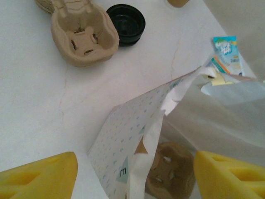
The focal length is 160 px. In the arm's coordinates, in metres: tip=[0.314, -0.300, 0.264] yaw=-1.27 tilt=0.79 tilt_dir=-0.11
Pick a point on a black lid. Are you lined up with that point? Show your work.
Black lid: at (126, 24)
Where the gripper would land if lowered vertically: (89, 148)
Error right in the picture ≈ 0.065 m
Error up in the picture ≈ 0.270 m
Picture right, in the arm's axes = (cos(yaw), sin(yaw)) = (cos(-1.27), sin(-1.27)) = (0.296, -0.955)
Picture up, in the arm's axes = (-sin(yaw), cos(yaw)) = (0.955, 0.296)
Move = error right × picture right + error up × picture up = 0.065 × (0.296, -0.955) + 0.270 × (0.955, 0.296) = (0.277, 0.018) m
Target = tip + move = (0.314, -0.300) + (0.277, 0.018) = (0.591, -0.282) m
Length of the move = √(0.277² + 0.018²) = 0.278 m
Lined up (within 0.02 m)? 0.278 ≥ 0.02, so no
